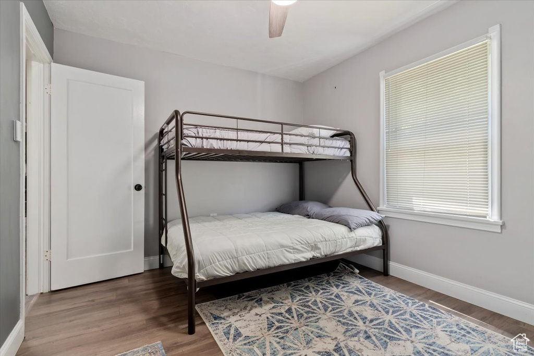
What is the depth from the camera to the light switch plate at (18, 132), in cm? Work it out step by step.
Edge pixels: (17, 120), (17, 142)
Actual size across the line of sight: about 13.3 cm
Size in pixels = 142 - 120 = 22 px
Focal length: about 260 px
Depth = focal length * actual size / size in pixels = 260 * 13.3 / 22 = 157.2 cm
